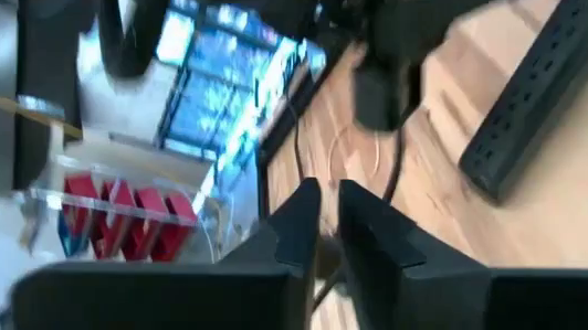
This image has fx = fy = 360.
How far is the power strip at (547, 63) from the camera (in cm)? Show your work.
Actual span ≈ 5.3 cm
Opposite edges: (529, 51), (581, 86)
Span in the image = √((581 - 529)² + (86 - 51)²) = 63 px
Depth = focal length · actual span / span in the image = 360 · 5.3 / 63 = 30.3 cm
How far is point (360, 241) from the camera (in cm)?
7.9
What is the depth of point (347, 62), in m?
0.730
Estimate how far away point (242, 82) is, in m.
3.866
